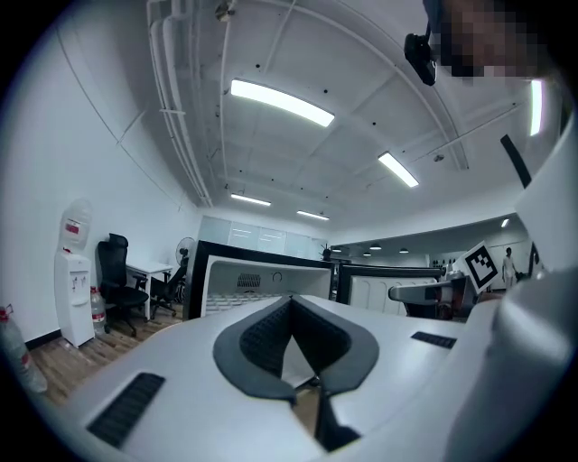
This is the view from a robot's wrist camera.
Query: In terms of distance to the camera, which is greater: the spot at (227, 300) or the surface at (312, 164)? Reply in plain English.
Result: Comparing how far the spot at (227, 300) and the surface at (312, 164) are from the camera, the farther is the surface at (312, 164).
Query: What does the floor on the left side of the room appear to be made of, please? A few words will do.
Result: Wood or wood-look planks
Query: Would you say the surface at (271, 257) is behind the surface at (199, 174), depth-wise, from the camera's view? Return a boolean.
Result: False
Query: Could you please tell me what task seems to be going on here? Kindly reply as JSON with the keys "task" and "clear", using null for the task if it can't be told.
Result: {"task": null, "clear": false}
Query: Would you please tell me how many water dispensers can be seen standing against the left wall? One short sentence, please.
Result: There is one water dispenser against the left wall.
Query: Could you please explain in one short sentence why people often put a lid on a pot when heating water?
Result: A lid keeps the heat in, so the water boils sooner.
